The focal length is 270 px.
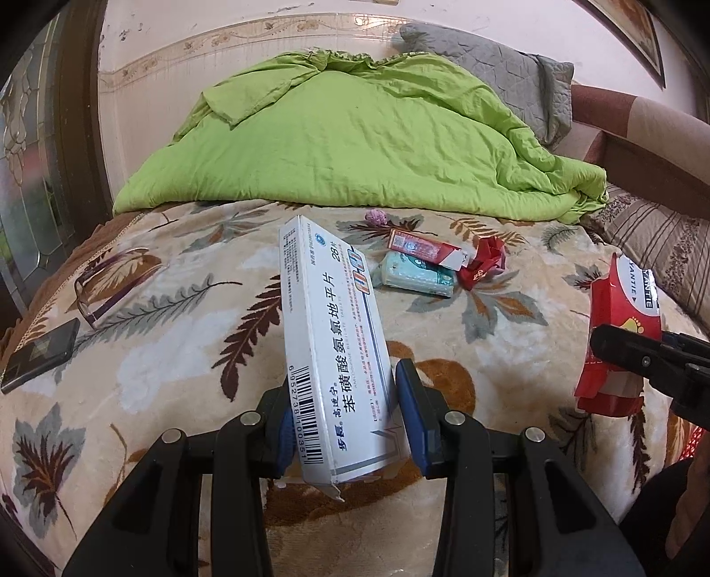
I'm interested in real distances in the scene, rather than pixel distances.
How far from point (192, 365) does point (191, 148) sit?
52.0 centimetres

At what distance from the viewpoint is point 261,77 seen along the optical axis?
48.9 centimetres

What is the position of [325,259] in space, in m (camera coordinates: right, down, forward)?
(-0.012, -0.016, 0.119)

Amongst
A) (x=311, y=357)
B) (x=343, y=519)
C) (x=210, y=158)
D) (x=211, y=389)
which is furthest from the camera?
(x=210, y=158)

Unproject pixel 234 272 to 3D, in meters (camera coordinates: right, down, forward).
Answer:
(-0.129, -0.025, 0.276)

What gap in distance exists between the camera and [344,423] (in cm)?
8.3

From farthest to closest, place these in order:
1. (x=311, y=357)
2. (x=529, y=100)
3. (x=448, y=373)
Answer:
(x=529, y=100) > (x=448, y=373) > (x=311, y=357)

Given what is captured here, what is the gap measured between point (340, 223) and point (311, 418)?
0.387 metres

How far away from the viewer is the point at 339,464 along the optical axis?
0.073 metres

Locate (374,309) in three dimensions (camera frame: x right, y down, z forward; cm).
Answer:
(1.0, 0.7, 13.3)

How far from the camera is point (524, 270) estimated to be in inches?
12.56

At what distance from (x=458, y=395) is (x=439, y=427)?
11.6 cm

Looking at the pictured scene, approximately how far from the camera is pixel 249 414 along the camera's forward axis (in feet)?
0.260

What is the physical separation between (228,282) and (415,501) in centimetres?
25.6

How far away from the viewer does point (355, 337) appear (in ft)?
0.362

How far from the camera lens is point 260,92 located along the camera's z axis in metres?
0.470

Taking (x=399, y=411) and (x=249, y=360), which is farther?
(x=249, y=360)

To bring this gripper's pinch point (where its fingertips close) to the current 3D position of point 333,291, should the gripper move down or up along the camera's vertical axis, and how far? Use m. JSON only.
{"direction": "up", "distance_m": 0.036}

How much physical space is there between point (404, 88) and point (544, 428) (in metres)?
0.820

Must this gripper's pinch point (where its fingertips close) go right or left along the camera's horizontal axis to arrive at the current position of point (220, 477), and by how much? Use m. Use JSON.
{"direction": "left", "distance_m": 0.033}

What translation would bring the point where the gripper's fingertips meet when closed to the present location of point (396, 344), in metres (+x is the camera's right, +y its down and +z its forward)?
(0.037, 0.006, 0.093)

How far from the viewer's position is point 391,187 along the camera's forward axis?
0.485 m

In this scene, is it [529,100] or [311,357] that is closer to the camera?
[311,357]

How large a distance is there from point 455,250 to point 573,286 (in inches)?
8.87

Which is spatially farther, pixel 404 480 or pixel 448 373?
pixel 448 373

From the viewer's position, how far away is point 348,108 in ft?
1.702

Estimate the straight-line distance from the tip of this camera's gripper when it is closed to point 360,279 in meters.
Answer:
0.044
